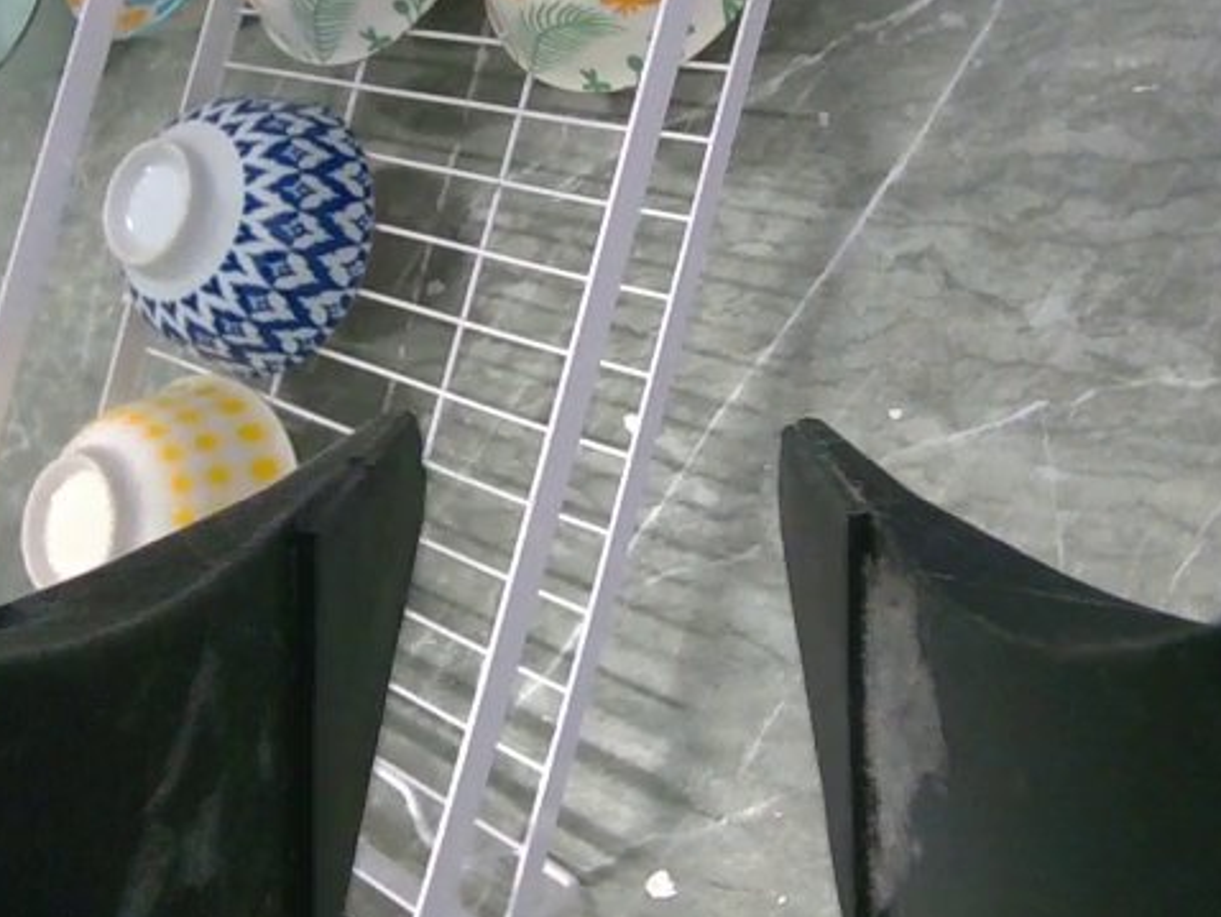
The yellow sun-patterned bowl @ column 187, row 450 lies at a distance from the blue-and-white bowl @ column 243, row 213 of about 8.9 centimetres.
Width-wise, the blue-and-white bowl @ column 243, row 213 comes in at 9.6 centimetres.
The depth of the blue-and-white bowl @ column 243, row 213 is 35.8 centimetres.
